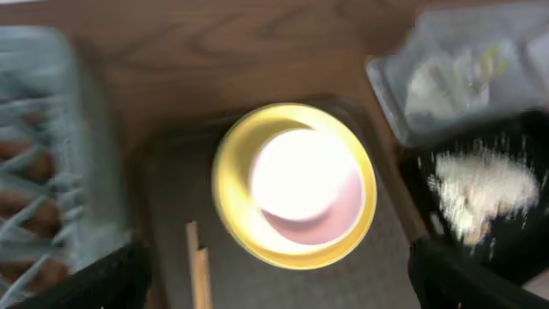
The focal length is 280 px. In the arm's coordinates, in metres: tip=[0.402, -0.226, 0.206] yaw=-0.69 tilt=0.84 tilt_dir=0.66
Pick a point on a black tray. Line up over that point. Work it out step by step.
Black tray: pixel (511, 252)
Spot straight below the gripper: (228, 257)
Offset right in the image ≈ 0.369 m
Offset up in the image ≈ 0.007 m
Image right, in the arm's axes = (cos(yaw), sin(yaw)) = (cos(-0.69), sin(-0.69)) = (0.771, -0.637)
Image up, in the arm's axes = (-sin(yaw), cos(yaw)) = (0.637, 0.771)
Move = offset right · image right + offset up · image up = 0.369 · (0.771, -0.637) + 0.007 · (0.637, 0.771) = (0.289, -0.230) m
New position = tip + move = (0.402, -0.226) + (0.289, -0.230) = (0.691, -0.456) m
Distance to move = √(0.289² + (-0.230)²) = 0.369 m
Lined up before the move (within 0.02 m)? 0.369 ≥ 0.02, so no
